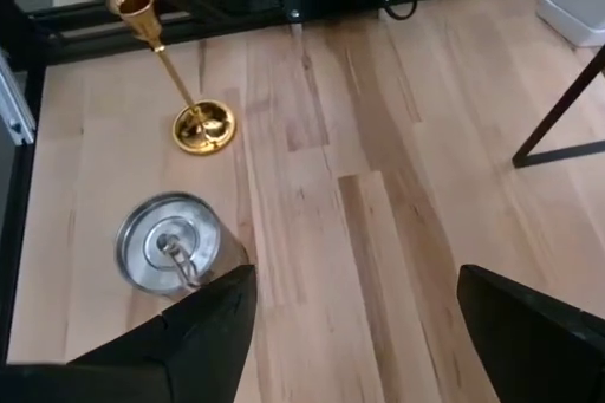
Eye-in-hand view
If the gripper were to line up with the gold candlestick at pixel (205, 122), would it shift left or right?
Left
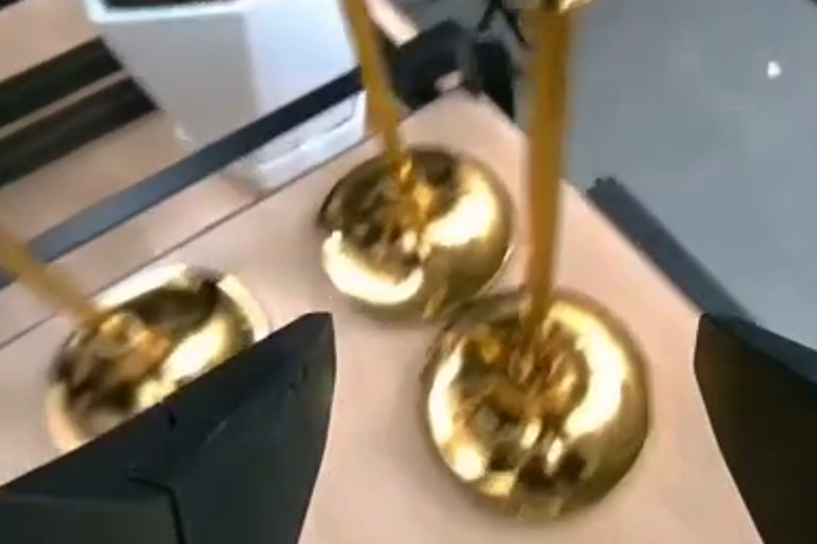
If the gripper were to line up with the gold candlestick at pixel (415, 210), would it shift left or right?
Left
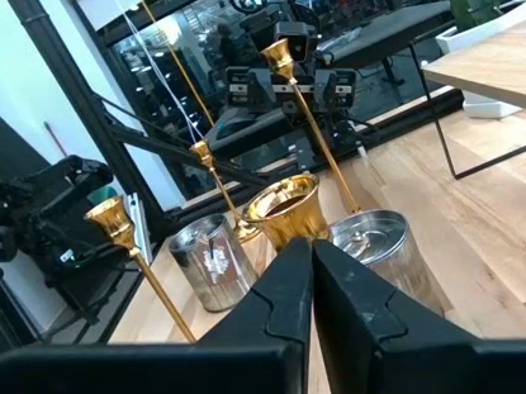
If the gripper were to line up with the silver cup at pixel (208, 252), would it shift left or right?
Left
